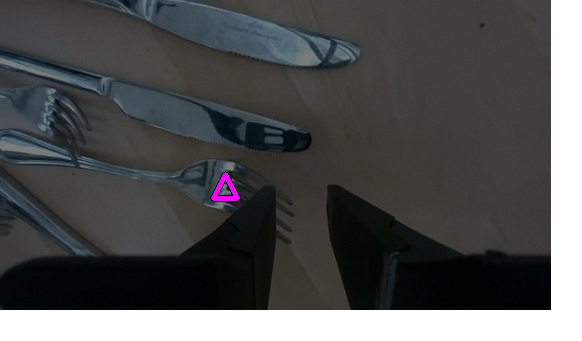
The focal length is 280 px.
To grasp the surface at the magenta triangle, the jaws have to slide left.
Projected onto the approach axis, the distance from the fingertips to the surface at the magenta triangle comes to 1.5 inches.
